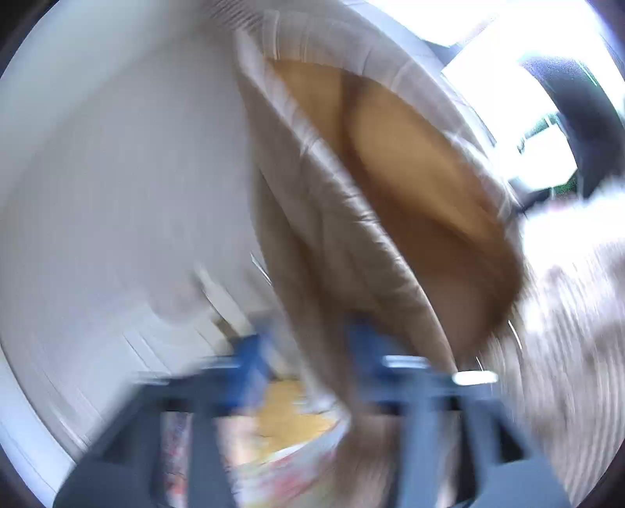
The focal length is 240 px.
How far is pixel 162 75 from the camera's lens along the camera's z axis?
0.765 meters

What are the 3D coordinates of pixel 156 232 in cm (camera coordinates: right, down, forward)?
(-63.9, -10.4, 85.4)

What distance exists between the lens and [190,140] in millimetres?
880

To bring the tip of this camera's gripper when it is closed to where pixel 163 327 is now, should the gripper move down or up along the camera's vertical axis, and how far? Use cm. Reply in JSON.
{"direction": "down", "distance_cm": 26.0}

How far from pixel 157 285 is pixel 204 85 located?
941mm

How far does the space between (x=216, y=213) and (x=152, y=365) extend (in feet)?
2.418

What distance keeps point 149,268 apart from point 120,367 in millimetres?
516

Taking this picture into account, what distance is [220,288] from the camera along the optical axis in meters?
0.921

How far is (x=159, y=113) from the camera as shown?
0.813 meters

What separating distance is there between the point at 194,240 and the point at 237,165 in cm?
36.5

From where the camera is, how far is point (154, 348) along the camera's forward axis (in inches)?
32.72

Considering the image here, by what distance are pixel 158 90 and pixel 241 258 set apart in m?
0.957

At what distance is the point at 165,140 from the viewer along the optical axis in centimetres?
84.4

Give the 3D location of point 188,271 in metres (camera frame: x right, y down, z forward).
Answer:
(-0.495, 0.056, 0.889)

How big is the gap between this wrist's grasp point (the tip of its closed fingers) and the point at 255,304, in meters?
0.882

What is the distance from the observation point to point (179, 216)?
34.73 inches

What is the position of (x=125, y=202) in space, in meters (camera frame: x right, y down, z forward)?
(-0.807, -0.239, 0.808)

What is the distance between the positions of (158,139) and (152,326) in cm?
82.0

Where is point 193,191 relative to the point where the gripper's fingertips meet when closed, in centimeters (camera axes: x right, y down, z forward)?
(-48.7, -31.1, 76.9)

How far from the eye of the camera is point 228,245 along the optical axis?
94.0cm

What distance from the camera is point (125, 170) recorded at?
0.797 metres
